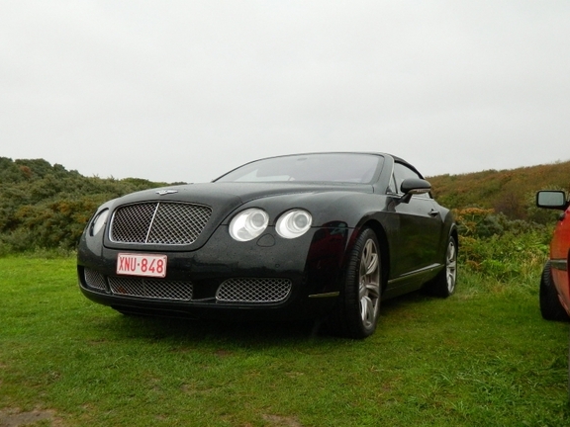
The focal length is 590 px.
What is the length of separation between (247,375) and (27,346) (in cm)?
146

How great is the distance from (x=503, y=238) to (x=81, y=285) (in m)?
8.02

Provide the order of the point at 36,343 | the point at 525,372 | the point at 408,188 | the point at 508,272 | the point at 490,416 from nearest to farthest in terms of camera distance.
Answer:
the point at 490,416 → the point at 525,372 → the point at 36,343 → the point at 408,188 → the point at 508,272

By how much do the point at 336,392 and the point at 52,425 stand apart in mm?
1192

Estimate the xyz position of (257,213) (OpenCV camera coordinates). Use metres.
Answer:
(-0.16, 0.00, 3.45)

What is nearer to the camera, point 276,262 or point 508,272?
point 276,262

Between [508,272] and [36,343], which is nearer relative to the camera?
[36,343]

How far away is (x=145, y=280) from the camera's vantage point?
351 centimetres

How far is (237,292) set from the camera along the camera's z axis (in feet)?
11.0

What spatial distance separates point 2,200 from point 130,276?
49.8 feet

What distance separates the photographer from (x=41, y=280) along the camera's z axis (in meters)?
6.50

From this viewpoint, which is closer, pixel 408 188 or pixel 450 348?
pixel 450 348

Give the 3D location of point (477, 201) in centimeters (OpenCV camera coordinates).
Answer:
(943, -61, 2894)

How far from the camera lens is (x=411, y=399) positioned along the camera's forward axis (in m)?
2.53

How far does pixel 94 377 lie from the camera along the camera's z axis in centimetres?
286

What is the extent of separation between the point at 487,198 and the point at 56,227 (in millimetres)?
22858

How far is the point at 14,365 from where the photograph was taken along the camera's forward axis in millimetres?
3084

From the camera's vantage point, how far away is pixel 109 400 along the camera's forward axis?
100.0 inches

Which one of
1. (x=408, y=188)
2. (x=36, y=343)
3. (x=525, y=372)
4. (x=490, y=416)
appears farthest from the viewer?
(x=408, y=188)

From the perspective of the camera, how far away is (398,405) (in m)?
2.47

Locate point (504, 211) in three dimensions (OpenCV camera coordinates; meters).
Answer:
(7.89, -0.09, 21.26)

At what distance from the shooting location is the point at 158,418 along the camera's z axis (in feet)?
7.72

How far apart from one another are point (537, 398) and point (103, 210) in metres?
2.91
